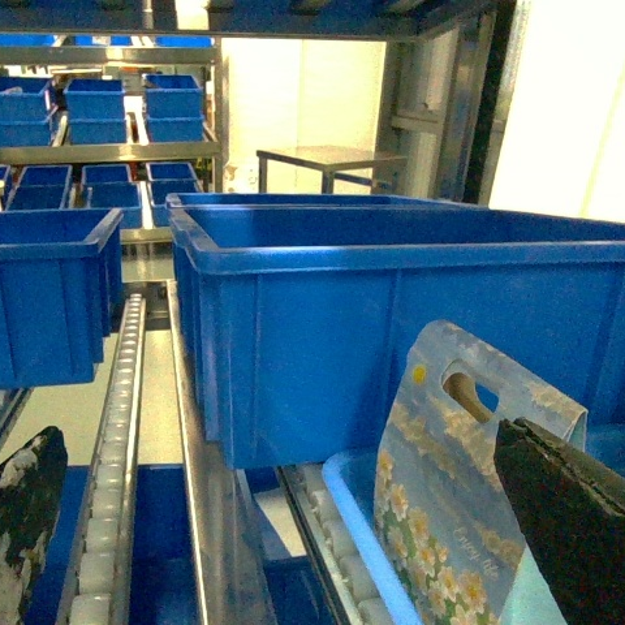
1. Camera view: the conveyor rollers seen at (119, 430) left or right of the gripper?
left
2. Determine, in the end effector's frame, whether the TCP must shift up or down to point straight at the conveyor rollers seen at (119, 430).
down
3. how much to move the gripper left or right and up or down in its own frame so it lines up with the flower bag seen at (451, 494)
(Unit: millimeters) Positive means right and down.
+97, +140
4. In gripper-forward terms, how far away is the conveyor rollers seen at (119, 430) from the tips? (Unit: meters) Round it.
0.32
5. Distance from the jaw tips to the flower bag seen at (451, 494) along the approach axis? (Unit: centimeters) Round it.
11
